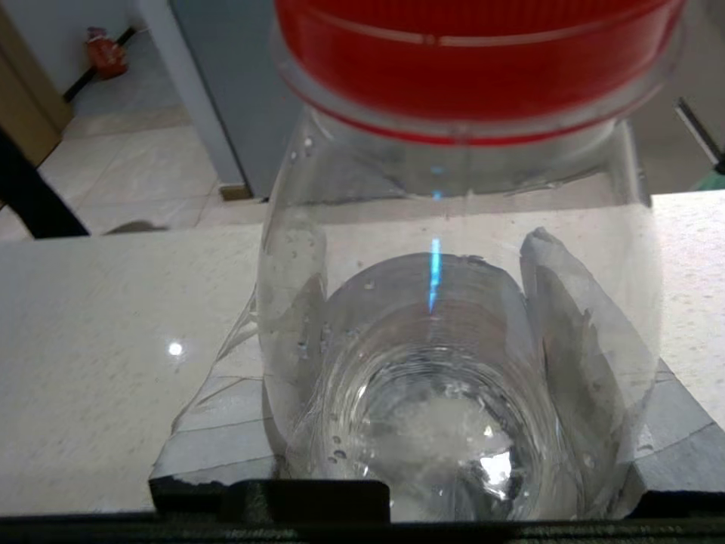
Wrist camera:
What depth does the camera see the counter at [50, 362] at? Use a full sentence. The distance from the camera to the counter at [50, 362] is 40.8 cm.
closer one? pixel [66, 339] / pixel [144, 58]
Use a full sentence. When pixel [66, 339] and pixel [144, 58] are compared by distance to the camera, the closer is pixel [66, 339].
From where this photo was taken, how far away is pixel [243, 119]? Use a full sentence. From the lens, pixel [243, 119] is about 167.0 cm away.
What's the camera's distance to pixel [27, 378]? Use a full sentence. In camera coordinates, pixel [27, 378] has a depth of 40.0 cm.
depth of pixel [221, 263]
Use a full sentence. In camera coordinates, pixel [221, 263] has a depth of 45.7 cm.
